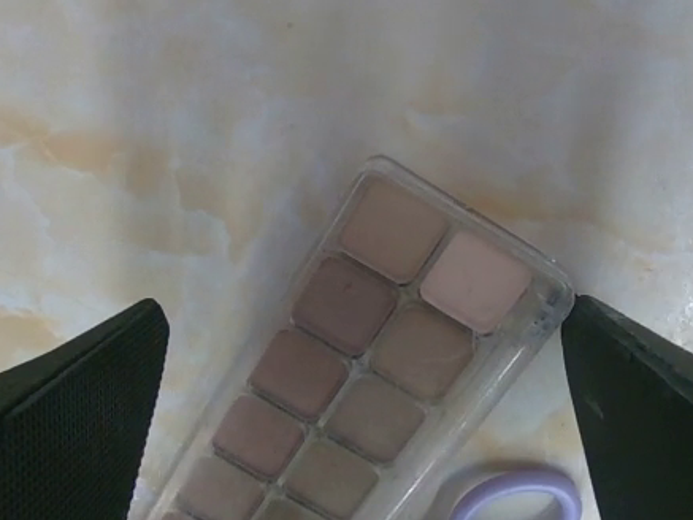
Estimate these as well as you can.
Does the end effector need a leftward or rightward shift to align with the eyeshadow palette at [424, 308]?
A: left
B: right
B: right
